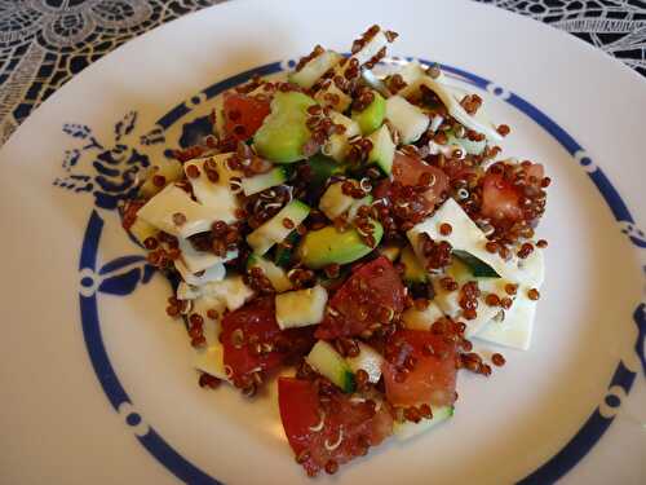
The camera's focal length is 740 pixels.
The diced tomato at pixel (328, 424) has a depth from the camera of 0.17 m.
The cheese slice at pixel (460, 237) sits 0.19 m from the camera.
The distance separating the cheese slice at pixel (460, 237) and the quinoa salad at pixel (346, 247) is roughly 0.03 m.
